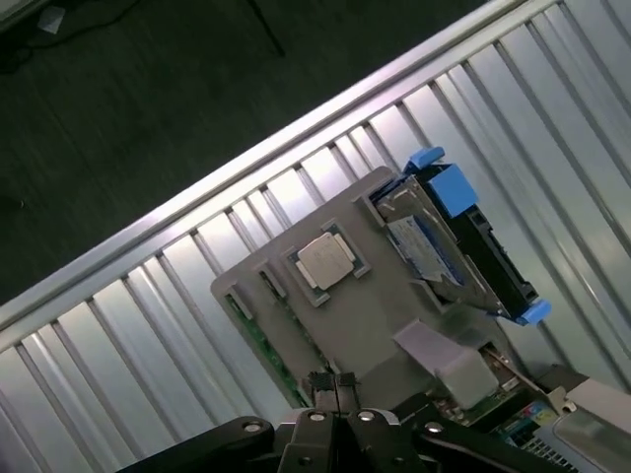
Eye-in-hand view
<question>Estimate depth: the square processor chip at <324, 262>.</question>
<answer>357mm</answer>
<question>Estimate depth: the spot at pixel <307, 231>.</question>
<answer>371mm</answer>
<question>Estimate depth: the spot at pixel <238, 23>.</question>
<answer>1251mm</answer>
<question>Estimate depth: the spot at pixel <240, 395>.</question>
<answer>372mm</answer>
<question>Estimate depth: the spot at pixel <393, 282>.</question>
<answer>372mm</answer>
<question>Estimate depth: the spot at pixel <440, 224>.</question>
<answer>234mm</answer>
